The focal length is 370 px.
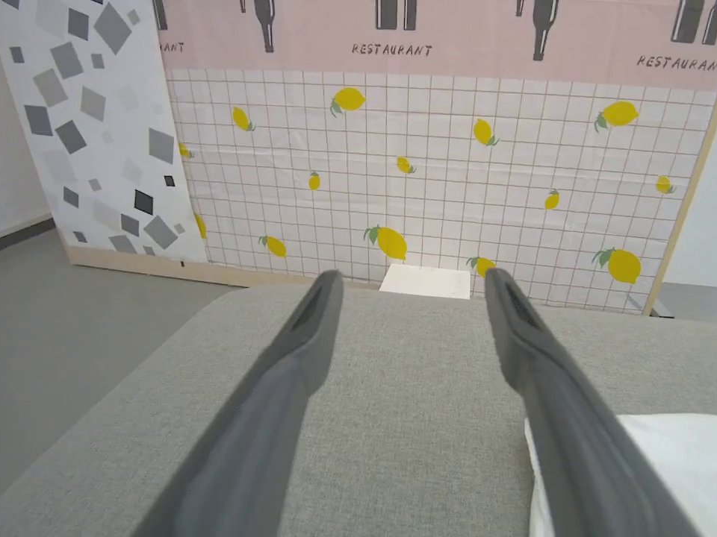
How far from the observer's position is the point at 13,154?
1.499m

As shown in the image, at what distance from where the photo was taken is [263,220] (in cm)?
108.3

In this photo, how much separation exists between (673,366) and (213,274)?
1201 millimetres

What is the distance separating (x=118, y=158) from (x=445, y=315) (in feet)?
3.628

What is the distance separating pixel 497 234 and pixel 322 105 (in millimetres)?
537

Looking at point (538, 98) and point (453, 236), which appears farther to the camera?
point (453, 236)

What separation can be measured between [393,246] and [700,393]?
766 millimetres

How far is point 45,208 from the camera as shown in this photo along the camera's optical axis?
1658 millimetres

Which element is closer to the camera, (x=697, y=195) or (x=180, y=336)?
(x=180, y=336)

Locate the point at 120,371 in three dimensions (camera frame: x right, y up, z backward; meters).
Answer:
(-0.578, -0.250, -0.955)

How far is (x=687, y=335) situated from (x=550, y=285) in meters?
0.579

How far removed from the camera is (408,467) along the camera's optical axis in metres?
0.262

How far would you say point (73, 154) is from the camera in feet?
3.758

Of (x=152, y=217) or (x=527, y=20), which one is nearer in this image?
(x=527, y=20)

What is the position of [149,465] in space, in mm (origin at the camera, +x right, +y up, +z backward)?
(-152, -144, -284)

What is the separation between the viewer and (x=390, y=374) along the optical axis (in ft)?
1.140

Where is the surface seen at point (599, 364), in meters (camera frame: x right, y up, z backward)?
(0.236, -0.095, -0.338)

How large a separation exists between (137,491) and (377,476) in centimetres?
16.5

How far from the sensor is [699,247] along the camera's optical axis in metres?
0.934

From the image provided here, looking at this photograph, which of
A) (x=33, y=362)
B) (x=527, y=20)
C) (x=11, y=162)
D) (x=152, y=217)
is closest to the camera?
(x=527, y=20)

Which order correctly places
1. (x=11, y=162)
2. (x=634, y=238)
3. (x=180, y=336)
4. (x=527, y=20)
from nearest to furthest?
(x=180, y=336) < (x=527, y=20) < (x=634, y=238) < (x=11, y=162)

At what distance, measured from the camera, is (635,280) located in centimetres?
85.7

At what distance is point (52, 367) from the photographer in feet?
3.210
